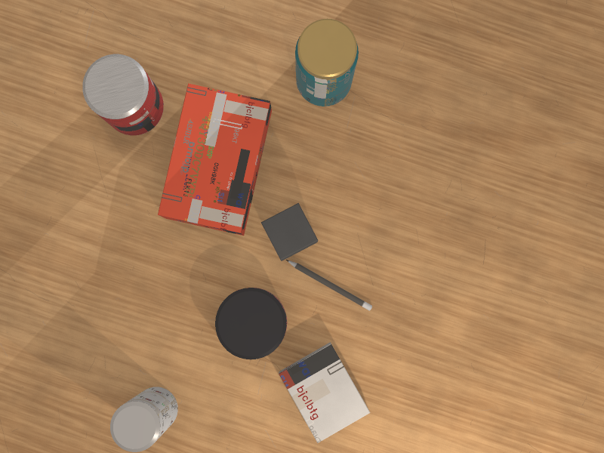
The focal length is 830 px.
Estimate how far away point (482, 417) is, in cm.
100.4
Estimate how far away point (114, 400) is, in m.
1.006
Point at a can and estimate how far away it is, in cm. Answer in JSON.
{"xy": [143, 419], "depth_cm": 87.2}
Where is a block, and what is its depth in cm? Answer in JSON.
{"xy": [289, 232], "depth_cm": 97.0}
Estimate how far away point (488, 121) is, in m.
1.030
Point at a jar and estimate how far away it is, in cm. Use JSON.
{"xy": [325, 62], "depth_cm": 89.0}
